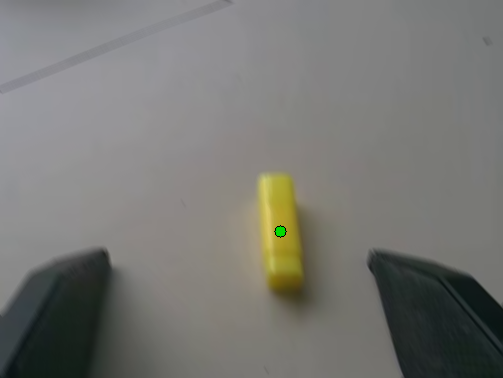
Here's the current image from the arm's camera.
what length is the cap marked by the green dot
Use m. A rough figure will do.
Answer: 0.03
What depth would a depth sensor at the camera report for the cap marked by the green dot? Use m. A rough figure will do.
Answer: 0.10
